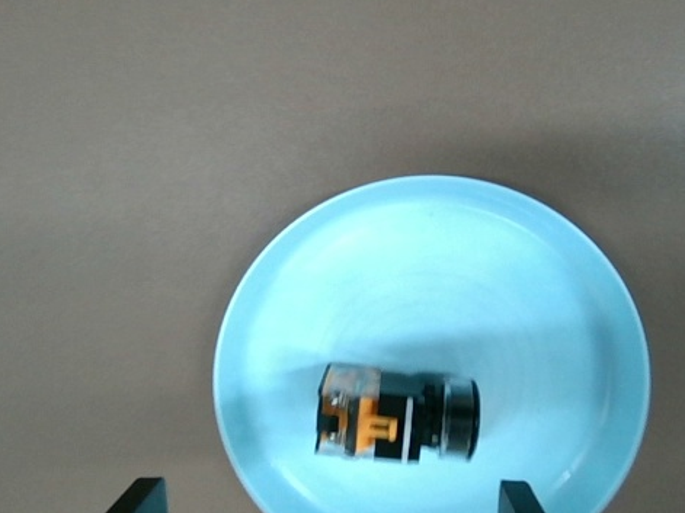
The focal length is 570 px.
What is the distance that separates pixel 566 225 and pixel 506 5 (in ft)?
0.303

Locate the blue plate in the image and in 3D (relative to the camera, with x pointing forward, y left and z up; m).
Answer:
(538, 276), at (0.234, -0.083, -0.009)

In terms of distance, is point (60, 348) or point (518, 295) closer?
point (518, 295)

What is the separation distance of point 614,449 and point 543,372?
0.146ft

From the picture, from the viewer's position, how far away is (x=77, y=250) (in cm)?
26.3

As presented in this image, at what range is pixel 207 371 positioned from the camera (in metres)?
0.266

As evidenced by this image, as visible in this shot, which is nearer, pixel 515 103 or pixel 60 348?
pixel 515 103

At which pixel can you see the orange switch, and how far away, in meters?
(396, 417), 0.221 meters

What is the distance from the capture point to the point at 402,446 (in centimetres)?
22.1

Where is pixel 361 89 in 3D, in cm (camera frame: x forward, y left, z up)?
(24.1, -0.8, 7.0)

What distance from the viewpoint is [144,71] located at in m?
0.250

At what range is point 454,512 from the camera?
256 millimetres

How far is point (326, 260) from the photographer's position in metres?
0.242

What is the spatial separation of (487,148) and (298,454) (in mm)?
162

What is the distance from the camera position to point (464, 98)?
0.778ft

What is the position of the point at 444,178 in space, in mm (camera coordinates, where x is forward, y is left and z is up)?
(225, -41, 31)

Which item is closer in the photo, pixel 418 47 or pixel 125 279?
pixel 418 47

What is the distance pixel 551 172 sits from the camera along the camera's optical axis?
0.238 m

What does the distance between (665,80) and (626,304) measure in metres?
0.093
